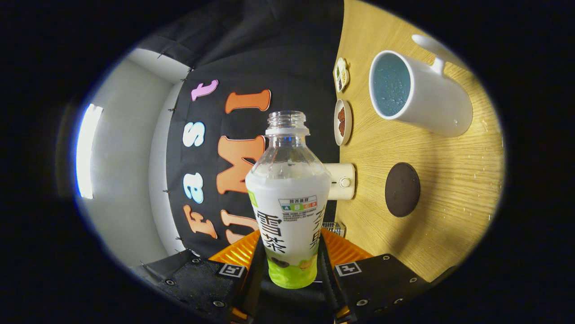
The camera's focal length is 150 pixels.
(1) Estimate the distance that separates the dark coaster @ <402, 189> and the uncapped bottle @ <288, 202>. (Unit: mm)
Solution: About 215 millimeters
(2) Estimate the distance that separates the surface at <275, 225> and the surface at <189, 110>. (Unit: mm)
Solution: About 1264 millimeters
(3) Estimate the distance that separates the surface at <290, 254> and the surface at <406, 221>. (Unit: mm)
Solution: About 189 millimeters
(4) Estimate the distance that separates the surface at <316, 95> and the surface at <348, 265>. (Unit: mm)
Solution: About 824 millimeters
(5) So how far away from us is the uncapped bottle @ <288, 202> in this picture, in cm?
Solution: About 7.9 centimeters
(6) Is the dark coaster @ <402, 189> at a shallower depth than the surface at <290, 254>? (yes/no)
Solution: No
